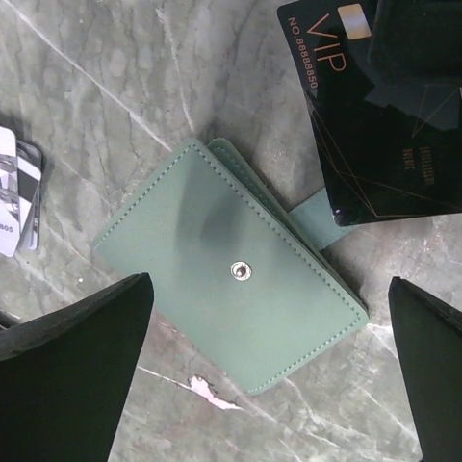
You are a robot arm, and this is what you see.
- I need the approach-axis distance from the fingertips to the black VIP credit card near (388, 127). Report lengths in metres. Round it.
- 0.05 m
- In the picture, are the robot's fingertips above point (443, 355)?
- yes
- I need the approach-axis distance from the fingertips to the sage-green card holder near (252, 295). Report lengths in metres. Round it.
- 0.01 m
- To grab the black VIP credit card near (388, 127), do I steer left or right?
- right
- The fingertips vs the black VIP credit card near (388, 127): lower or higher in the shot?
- lower
